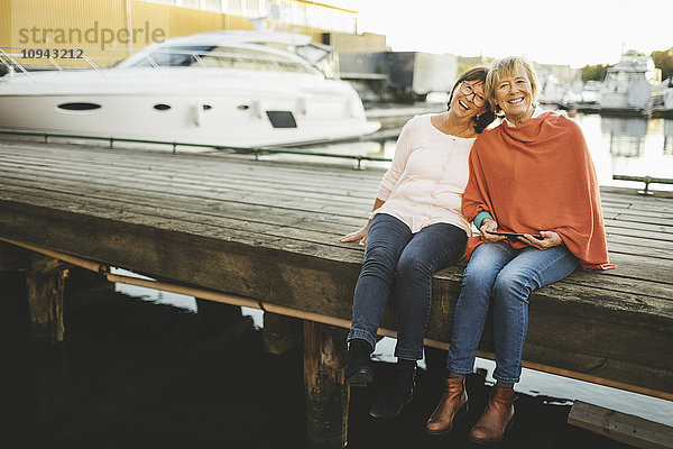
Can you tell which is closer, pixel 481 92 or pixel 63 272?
pixel 481 92

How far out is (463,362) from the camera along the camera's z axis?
222 centimetres

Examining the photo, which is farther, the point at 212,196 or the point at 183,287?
the point at 212,196

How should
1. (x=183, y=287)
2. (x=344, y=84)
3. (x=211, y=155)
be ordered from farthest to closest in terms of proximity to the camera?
(x=344, y=84)
(x=211, y=155)
(x=183, y=287)

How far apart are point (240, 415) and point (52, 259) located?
191 centimetres

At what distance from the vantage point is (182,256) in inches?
126

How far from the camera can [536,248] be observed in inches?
93.8

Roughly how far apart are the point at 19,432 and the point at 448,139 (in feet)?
10.9

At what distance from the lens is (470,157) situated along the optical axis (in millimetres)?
2604

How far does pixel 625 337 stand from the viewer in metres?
2.10

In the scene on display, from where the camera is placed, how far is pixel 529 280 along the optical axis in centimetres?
219

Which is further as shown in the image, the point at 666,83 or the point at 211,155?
the point at 666,83

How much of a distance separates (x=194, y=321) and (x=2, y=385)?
5.42 feet

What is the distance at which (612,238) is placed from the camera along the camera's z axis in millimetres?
3174

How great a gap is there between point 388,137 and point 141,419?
19.7 metres

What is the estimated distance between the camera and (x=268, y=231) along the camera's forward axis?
320cm

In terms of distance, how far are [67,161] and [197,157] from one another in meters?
1.36

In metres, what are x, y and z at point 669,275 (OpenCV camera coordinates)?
(1.43, 0.22, 2.51)

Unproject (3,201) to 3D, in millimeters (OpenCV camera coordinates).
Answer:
(-2290, -158, 4016)

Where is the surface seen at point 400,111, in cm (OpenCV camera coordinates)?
(301, -525, 2719)

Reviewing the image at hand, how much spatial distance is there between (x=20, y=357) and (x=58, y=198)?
148 cm

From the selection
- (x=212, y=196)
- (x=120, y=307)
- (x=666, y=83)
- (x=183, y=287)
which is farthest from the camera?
(x=666, y=83)

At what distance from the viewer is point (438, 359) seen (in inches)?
186
